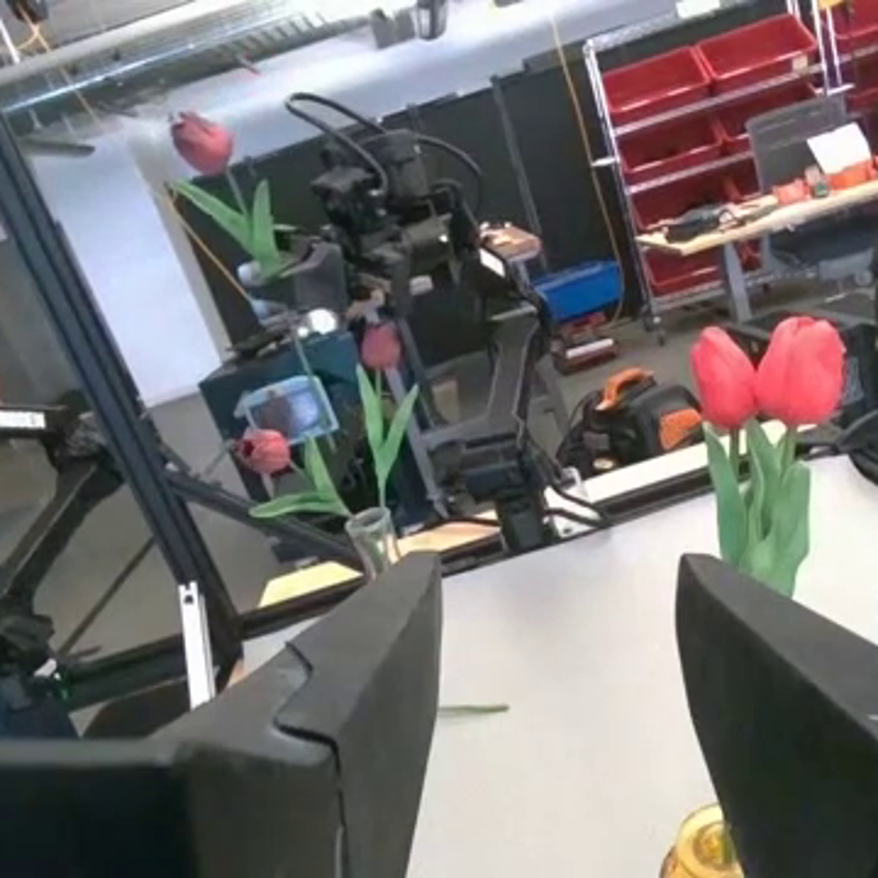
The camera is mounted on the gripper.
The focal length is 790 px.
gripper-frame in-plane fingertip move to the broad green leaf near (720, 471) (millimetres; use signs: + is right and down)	(95, 83)
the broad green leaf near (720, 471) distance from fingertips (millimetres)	271
